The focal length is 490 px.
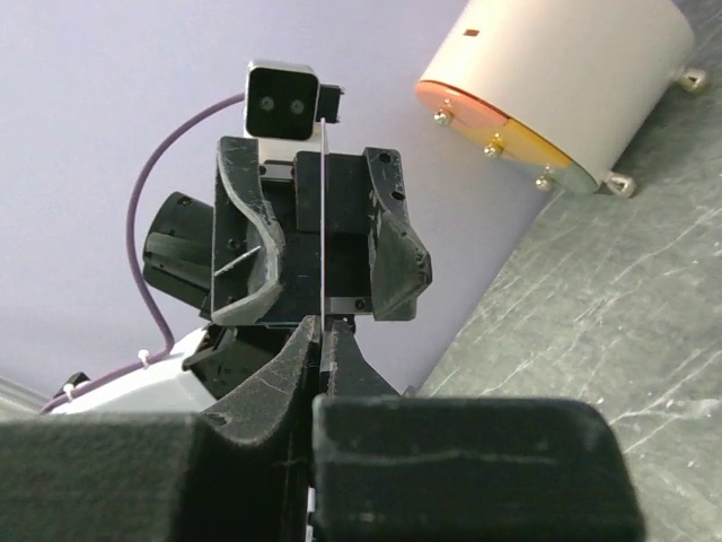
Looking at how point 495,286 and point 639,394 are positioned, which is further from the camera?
point 495,286

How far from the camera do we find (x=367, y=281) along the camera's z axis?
279 mm

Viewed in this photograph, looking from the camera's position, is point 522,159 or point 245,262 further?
point 522,159

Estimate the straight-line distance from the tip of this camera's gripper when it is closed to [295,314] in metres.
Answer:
0.110

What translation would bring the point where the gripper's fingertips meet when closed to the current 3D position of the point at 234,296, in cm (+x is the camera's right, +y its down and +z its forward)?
(-5.3, -0.5, 9.0)

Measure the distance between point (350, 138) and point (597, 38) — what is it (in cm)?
32.4

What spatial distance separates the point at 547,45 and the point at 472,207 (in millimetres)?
284

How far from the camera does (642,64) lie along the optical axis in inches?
18.76

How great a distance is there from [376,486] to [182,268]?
32.2cm

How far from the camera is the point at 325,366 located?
10.4 cm

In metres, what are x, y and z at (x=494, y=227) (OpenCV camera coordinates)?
(0.197, -0.064, 0.731)

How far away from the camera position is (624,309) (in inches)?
18.47

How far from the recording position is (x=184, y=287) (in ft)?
1.127

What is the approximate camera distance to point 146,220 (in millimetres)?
683

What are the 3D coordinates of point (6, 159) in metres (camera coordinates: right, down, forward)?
(-0.488, -0.153, 0.651)

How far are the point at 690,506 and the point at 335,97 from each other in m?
0.352

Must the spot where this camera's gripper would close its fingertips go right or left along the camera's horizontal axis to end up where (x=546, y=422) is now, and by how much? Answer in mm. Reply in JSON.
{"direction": "right", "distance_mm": 23}

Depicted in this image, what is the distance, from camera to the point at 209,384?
0.371 m

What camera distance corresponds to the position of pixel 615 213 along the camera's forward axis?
55.2 centimetres

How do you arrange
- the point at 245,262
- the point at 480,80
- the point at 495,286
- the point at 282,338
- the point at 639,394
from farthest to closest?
the point at 495,286, the point at 480,80, the point at 639,394, the point at 282,338, the point at 245,262

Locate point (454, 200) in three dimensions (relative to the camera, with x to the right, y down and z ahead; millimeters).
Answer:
(135, -103, 716)

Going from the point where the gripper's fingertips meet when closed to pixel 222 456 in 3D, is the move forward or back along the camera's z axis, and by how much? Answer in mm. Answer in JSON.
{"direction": "back", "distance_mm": 108}

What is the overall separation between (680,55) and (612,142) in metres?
0.106

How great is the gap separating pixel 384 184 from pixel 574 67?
1.019 feet

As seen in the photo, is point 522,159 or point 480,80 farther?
point 522,159

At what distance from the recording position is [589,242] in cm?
57.0

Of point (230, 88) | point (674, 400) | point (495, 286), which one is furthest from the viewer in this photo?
point (495, 286)
